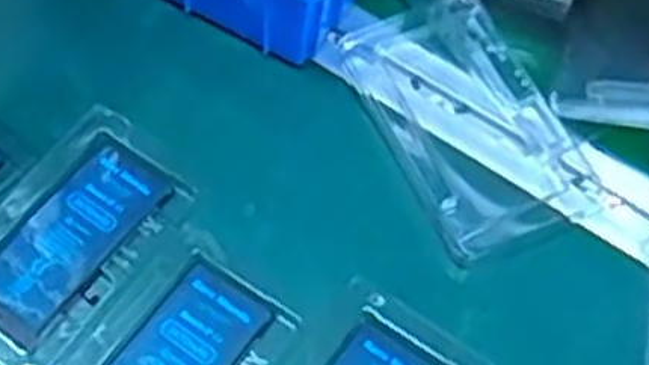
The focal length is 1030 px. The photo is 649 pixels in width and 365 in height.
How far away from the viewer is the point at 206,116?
19.75 inches

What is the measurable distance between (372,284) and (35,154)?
0.17 m

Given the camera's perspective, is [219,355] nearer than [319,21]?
Yes

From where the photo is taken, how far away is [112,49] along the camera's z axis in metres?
0.52

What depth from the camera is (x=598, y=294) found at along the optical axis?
453 mm

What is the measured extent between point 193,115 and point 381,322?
141mm

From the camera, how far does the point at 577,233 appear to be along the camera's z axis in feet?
1.52

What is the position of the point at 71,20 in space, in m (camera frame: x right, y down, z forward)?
(-0.132, -0.085, 0.529)

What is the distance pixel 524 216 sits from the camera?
0.47 metres

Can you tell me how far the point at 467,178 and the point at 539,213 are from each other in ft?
0.12

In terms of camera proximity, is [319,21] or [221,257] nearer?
[221,257]

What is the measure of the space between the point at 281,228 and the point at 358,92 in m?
0.08

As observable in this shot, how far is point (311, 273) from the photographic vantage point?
0.45m

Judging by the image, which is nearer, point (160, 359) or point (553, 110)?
point (160, 359)

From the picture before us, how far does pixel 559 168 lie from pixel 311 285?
0.13 m

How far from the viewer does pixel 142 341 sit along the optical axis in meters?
0.43

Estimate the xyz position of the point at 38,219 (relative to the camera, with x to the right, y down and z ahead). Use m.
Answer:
(-0.131, 0.017, 0.460)

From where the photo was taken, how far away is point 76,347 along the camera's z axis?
16.98 inches

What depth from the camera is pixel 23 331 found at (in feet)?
1.43

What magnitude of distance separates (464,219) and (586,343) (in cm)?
7.4

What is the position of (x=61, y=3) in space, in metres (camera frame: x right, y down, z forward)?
(-0.138, -0.094, 0.532)
